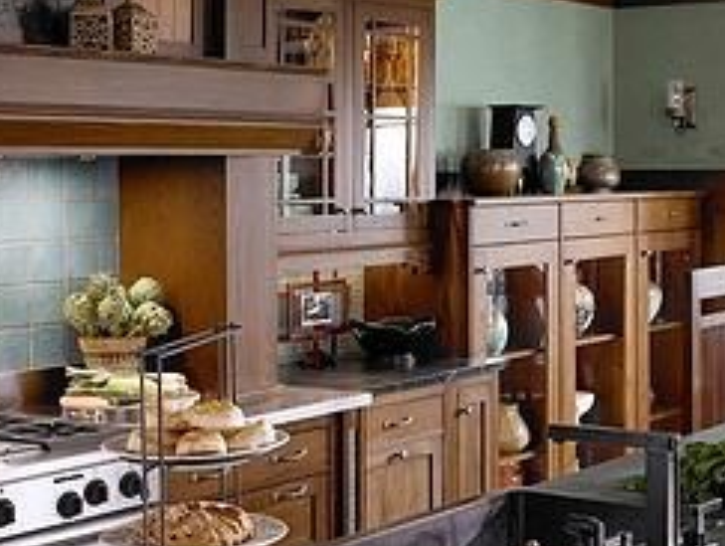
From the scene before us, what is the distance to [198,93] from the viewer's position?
478cm

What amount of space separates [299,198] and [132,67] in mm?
1136

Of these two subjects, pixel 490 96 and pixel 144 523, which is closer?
pixel 144 523

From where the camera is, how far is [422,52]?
6.01m

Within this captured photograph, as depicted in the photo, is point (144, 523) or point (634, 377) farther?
point (634, 377)

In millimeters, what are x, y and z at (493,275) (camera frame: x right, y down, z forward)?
(478, 11, 6283)

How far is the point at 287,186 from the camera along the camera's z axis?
18.2 ft

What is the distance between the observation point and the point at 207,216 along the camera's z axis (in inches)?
200

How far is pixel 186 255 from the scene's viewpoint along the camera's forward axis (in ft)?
16.9

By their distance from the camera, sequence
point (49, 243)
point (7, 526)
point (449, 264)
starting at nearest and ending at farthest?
point (7, 526)
point (49, 243)
point (449, 264)

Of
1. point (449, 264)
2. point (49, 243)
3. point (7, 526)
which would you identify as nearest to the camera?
point (7, 526)

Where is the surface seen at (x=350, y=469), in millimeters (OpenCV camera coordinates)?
(-36, 593, 5187)

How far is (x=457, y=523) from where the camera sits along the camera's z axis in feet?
9.97

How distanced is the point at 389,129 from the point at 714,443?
8.53 ft

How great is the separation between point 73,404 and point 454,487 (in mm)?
1569

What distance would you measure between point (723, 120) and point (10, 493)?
411 cm

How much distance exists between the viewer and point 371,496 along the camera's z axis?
209 inches

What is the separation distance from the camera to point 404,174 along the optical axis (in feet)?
19.5

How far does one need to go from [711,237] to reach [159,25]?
326cm

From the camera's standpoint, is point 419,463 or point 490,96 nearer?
point 419,463

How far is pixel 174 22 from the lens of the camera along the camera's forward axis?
4909mm

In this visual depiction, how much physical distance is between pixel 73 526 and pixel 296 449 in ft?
2.98

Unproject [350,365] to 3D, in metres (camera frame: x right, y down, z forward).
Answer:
(-0.04, 0.32, 5.90)
